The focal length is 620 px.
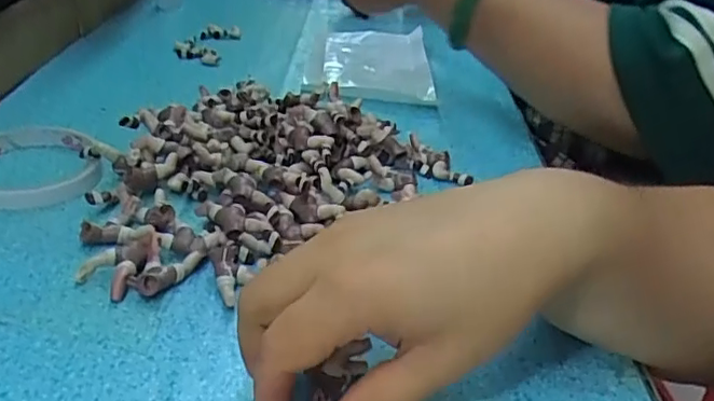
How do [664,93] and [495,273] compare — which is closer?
[495,273]

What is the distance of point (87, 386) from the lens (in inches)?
9.92

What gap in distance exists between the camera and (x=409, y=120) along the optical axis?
0.518 meters

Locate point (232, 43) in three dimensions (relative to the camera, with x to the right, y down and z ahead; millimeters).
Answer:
(-132, -165, 657)

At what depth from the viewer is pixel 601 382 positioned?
291mm

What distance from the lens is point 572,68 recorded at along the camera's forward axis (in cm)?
45.6

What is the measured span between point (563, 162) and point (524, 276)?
1.365ft

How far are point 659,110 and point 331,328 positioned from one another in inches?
12.87

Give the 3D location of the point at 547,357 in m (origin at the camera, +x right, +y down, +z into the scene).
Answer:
(0.091, 0.075, 0.300)

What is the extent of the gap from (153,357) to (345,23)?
1.708ft

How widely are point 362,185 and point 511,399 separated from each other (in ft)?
0.563

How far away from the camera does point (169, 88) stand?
1.675 ft

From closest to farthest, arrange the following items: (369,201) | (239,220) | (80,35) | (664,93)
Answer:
(239,220), (369,201), (664,93), (80,35)

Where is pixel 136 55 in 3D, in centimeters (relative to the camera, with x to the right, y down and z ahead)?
(-21.5, -14.1, 60.1)

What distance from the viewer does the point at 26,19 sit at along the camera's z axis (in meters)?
0.506

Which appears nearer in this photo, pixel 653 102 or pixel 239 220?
pixel 239 220

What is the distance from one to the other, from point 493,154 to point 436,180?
0.075 metres

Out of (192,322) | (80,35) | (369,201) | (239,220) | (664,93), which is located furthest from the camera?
(80,35)

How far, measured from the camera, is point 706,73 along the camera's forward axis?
1.273ft

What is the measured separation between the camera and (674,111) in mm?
436

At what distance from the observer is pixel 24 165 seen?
1.280 ft

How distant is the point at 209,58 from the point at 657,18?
372 millimetres

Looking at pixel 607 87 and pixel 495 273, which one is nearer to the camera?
pixel 495 273
